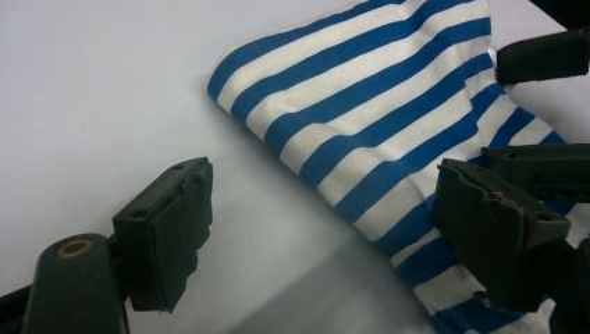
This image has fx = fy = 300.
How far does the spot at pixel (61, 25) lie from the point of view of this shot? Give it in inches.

5.3 inches

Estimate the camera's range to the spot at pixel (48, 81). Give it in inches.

4.7 inches

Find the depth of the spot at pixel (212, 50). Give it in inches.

6.0 inches

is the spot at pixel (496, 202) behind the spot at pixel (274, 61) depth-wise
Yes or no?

No

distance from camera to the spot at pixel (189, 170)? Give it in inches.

3.4 inches

